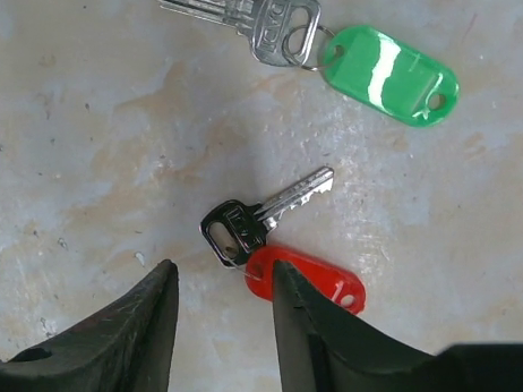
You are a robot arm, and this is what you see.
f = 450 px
Prompt: How long is the green key at (378, 70) from one end to the other (cm)?
Response: 4.8 cm

Prompt: Distance, the green key at (378, 70) to the red key at (337, 283) (cm)?
Response: 7.8 cm

Prompt: Depth estimate for the green key at (378, 70), please. Use cm.
Response: 14.6 cm

